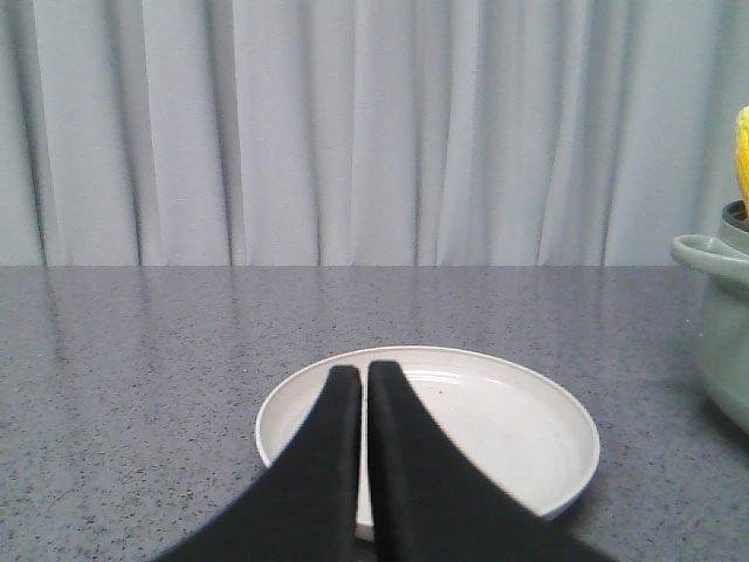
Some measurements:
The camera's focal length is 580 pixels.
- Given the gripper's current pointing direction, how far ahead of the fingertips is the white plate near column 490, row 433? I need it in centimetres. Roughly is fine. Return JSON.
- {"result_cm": 19}
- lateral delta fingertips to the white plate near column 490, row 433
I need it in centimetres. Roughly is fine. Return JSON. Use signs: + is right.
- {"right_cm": 8}
